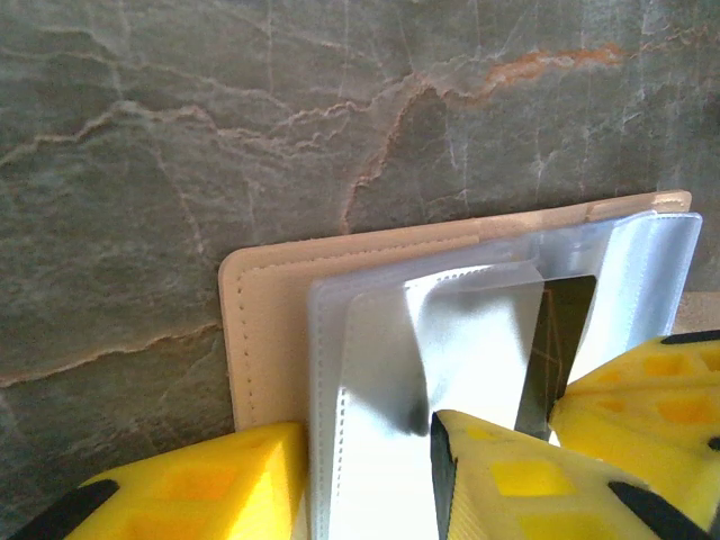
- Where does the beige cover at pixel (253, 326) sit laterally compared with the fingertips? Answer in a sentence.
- The lateral shift required before the jaws line up with the beige cover at pixel (253, 326) is 20 millimetres left.
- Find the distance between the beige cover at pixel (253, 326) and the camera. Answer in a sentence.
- From where the picture was taken, the beige cover at pixel (253, 326) is about 83 millimetres away.
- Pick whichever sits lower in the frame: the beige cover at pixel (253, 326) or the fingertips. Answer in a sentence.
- The fingertips are lower in the frame.
